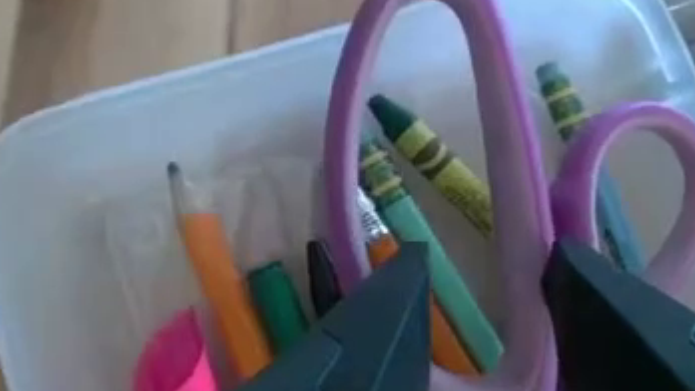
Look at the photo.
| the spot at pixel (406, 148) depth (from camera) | 13.5 cm |
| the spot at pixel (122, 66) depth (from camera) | 14.1 cm |
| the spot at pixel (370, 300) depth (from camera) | 8.3 cm |
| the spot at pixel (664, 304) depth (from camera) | 7.5 cm |
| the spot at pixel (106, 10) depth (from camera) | 14.2 cm |
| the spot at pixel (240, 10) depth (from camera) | 14.5 cm |
